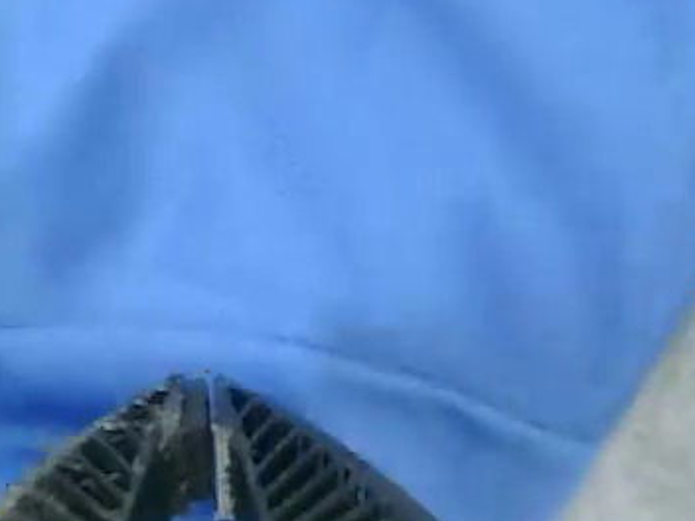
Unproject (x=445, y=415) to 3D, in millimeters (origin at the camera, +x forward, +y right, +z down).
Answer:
(164, 18, 28)

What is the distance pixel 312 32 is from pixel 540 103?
0.04m

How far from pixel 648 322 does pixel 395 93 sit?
2.42 inches

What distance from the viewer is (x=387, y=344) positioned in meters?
0.16

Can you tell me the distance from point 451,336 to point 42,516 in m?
0.09

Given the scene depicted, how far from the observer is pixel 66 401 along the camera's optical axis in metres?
0.16

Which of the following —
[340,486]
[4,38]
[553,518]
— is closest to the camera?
[340,486]

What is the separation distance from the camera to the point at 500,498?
16.8 cm

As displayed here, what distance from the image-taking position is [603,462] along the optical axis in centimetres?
17.3

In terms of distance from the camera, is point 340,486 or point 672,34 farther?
point 672,34

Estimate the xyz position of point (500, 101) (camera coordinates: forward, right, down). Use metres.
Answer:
(0.159, 0.026, -0.027)

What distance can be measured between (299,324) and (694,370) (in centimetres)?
7.3

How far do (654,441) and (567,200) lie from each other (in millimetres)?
50

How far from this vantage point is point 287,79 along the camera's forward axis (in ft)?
0.52

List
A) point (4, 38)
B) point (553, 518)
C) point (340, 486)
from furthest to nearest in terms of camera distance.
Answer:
point (553, 518) → point (4, 38) → point (340, 486)

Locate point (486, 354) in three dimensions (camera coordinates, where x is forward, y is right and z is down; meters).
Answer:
(0.164, 0.025, 0.017)

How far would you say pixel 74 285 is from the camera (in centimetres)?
15.9

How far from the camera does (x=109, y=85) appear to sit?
0.510ft

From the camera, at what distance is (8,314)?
6.25 inches

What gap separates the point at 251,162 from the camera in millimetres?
160

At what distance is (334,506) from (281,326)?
61mm
